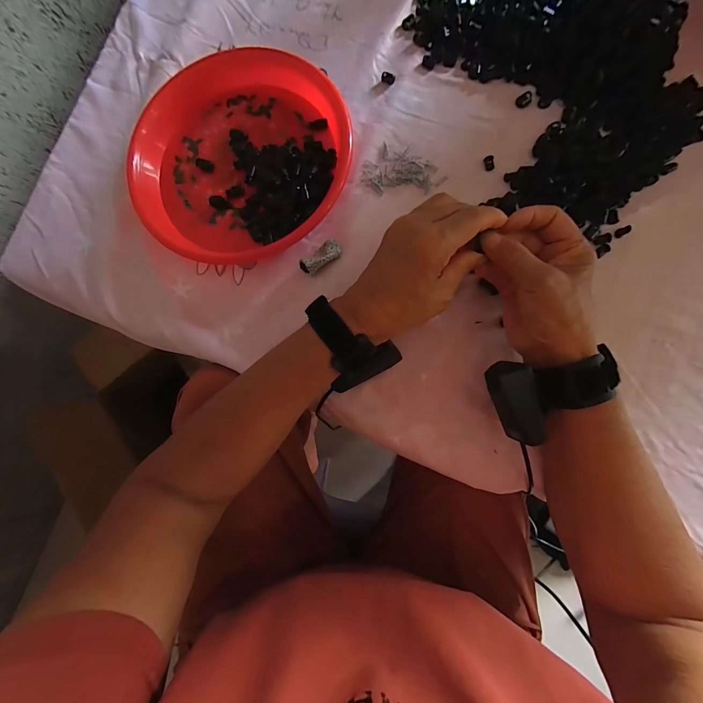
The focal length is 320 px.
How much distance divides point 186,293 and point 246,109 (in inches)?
9.27

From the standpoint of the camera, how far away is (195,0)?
0.407 m

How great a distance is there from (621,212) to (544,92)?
0.158 meters

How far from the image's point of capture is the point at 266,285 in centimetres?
36.0

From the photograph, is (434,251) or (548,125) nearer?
(434,251)

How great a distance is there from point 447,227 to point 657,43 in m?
0.354

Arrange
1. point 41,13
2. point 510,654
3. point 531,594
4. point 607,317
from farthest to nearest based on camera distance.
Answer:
point 41,13
point 531,594
point 607,317
point 510,654

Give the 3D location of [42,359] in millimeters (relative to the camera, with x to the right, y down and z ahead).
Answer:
(-608, 15, 621)

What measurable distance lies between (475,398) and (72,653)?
12.66 inches

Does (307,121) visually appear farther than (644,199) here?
Yes

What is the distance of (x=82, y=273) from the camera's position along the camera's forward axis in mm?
372

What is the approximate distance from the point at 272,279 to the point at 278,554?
0.321m

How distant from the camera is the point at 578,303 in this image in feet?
0.781

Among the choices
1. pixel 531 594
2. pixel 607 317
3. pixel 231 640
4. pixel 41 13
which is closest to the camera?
pixel 231 640

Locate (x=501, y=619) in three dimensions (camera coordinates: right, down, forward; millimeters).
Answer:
(120, 214, 253)

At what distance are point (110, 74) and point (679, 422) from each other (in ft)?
2.514

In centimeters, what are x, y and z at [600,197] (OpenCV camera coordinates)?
(25.1, -15.6, 31.8)

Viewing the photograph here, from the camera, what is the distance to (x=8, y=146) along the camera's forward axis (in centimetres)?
51.1

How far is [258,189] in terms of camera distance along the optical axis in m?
0.364

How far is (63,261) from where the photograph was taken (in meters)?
0.377

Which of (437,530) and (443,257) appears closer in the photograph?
(443,257)

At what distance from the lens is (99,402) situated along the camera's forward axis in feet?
2.241

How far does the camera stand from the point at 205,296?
36.3 centimetres
